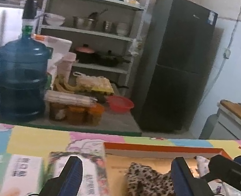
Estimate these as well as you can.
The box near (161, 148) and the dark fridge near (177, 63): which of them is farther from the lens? The farther one is the dark fridge.
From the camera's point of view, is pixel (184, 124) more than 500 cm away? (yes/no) No.
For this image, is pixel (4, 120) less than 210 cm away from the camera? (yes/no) Yes.
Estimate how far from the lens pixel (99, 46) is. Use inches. About 86.5 in from the camera.
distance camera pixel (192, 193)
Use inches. 3.1 in from the camera.
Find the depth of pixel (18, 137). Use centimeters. Approximately 36.1 cm.
